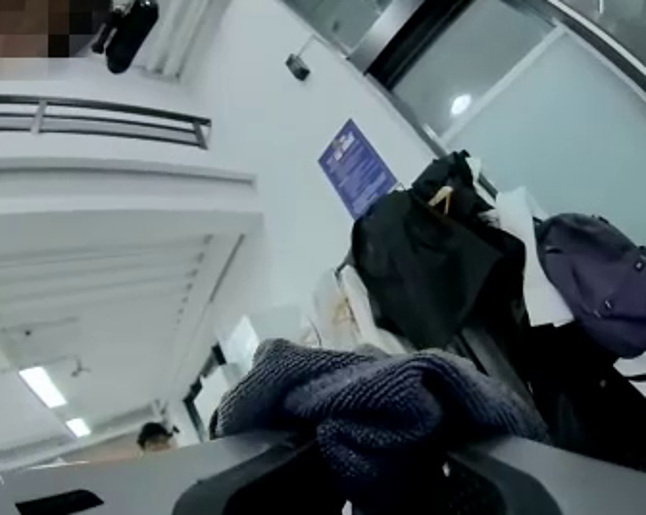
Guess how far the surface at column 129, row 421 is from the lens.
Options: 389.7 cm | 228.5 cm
389.7 cm
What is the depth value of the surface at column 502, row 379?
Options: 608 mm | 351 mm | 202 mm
608 mm
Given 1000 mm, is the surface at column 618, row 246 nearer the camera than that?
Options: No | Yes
Yes
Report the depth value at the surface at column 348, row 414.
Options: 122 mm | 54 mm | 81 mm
81 mm
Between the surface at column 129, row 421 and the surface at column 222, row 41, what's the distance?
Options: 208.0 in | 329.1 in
208.0 in
